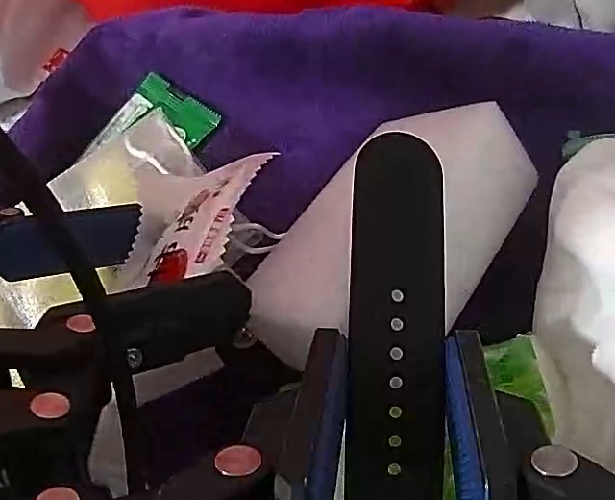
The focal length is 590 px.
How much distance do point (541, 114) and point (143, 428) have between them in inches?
6.76

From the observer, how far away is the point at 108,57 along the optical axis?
28.1cm

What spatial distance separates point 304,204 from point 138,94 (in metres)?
0.12

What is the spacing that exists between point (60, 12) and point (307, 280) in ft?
0.97

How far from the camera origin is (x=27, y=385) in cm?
10.3

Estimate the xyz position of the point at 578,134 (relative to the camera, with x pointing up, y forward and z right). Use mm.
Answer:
(37, 175, 88)

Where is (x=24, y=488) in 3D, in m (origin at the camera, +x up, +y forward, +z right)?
(-0.041, 0.087, -0.049)

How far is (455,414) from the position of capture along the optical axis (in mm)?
98

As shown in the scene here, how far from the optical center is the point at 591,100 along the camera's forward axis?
0.17 m

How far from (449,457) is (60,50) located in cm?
34.2

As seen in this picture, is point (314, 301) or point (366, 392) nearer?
point (366, 392)

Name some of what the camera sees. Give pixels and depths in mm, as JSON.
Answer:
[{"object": "black strap", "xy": [397, 237], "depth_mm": 130}]

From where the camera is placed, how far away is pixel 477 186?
0.14 metres

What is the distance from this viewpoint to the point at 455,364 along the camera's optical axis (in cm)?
11.0

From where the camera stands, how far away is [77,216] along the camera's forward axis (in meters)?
0.17

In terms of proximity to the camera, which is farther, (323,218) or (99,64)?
(99,64)

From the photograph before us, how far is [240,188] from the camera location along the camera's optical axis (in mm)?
169

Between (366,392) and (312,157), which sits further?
(312,157)
